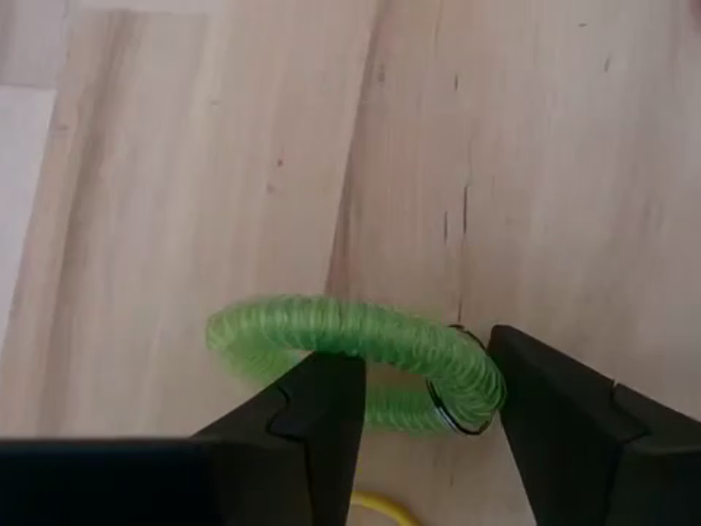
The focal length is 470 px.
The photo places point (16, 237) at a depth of 14 centimeters.
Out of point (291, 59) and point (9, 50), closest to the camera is point (291, 59).
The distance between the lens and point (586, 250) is 10 centimeters.
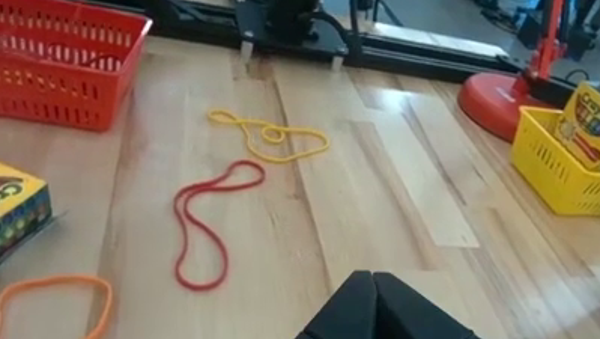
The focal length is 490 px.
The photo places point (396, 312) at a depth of 8 centimeters.
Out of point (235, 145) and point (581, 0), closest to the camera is point (235, 145).
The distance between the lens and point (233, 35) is 56 centimeters.
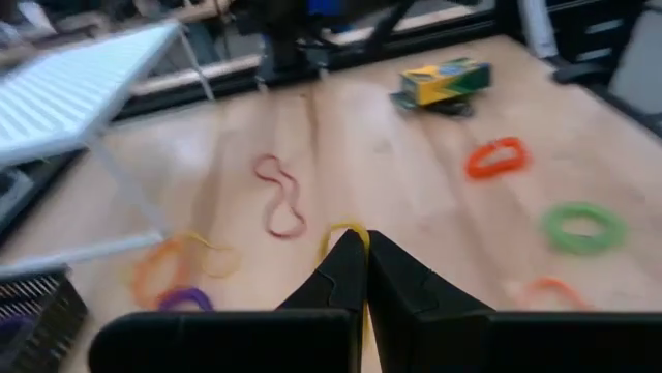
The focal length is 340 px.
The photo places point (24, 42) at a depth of 178 centimeters.
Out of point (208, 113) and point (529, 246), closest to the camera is point (529, 246).
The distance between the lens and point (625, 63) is 59 centimeters.
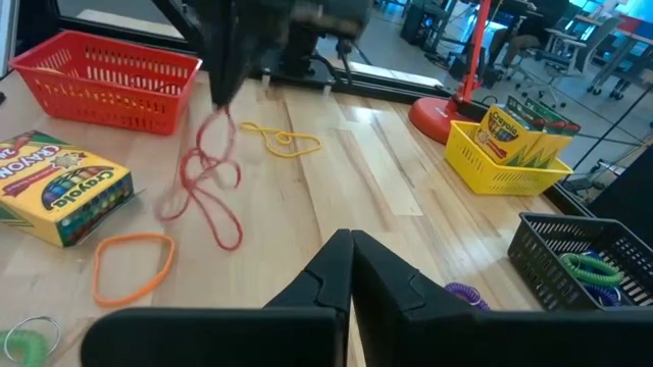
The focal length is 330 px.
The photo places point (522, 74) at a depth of 371 centimeters.
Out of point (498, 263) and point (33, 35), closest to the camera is point (498, 263).
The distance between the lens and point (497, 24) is 347 centimeters.
